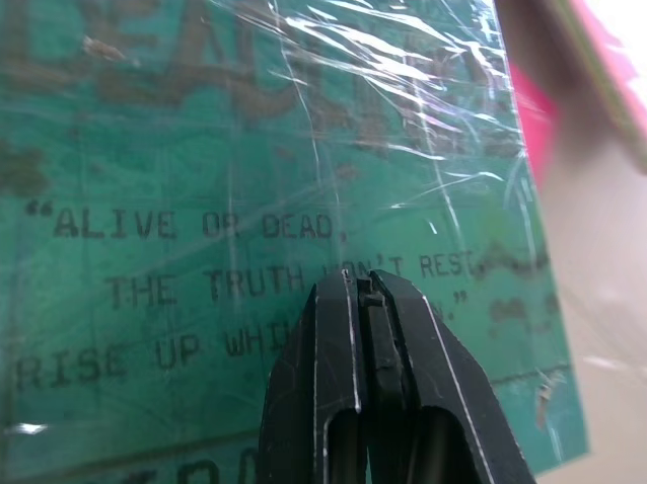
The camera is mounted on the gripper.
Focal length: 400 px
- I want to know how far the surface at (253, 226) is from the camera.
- approx. 9.4 cm
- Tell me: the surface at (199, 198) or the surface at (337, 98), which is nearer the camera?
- the surface at (199, 198)
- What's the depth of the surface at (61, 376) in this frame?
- approx. 7.6 cm
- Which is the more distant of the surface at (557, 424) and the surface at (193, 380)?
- the surface at (557, 424)
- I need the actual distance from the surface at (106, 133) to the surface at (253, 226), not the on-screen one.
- approx. 3.7 cm
